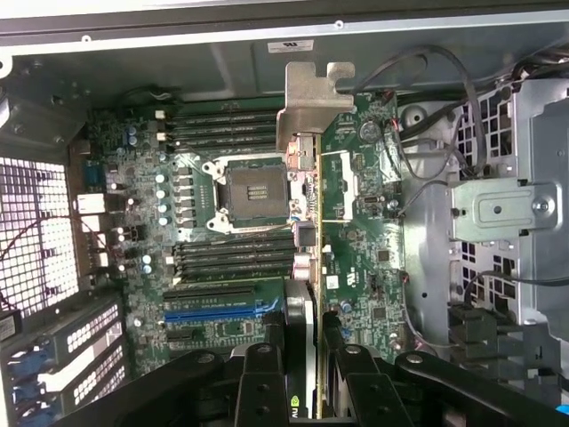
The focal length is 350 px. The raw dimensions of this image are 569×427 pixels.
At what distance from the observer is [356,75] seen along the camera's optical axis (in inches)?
11.48

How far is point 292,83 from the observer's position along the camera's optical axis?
0.130 metres

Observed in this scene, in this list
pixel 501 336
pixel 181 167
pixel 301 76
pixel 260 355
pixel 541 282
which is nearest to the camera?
pixel 260 355

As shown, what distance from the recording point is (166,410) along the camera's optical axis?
0.278 ft

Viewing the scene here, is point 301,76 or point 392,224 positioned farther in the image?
point 392,224

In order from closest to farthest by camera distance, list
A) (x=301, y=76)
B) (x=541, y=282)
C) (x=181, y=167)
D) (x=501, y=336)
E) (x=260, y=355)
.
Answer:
(x=260, y=355) → (x=301, y=76) → (x=541, y=282) → (x=501, y=336) → (x=181, y=167)

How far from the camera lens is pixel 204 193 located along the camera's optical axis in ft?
1.130

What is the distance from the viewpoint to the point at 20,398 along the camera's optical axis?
230 millimetres

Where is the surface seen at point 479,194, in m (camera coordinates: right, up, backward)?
(0.154, 0.018, -0.272)

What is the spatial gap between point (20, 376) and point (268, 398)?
23.3 centimetres

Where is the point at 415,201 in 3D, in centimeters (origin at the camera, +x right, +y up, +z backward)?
(13.8, 1.7, -36.6)

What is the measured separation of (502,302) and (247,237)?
0.781 ft

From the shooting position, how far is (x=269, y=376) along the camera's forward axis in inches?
3.46

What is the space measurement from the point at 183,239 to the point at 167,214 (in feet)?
0.096

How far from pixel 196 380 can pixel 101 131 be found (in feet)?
1.046

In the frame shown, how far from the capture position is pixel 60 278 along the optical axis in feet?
0.936

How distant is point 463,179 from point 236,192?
21.9 centimetres

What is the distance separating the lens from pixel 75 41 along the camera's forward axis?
0.622ft

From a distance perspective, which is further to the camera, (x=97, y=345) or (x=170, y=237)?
(x=170, y=237)

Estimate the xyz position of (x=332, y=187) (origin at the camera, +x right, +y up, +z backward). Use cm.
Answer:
(4.8, 3.0, -34.9)

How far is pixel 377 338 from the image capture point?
0.361 metres

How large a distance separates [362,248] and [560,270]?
16.3 cm

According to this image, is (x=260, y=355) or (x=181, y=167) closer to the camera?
(x=260, y=355)
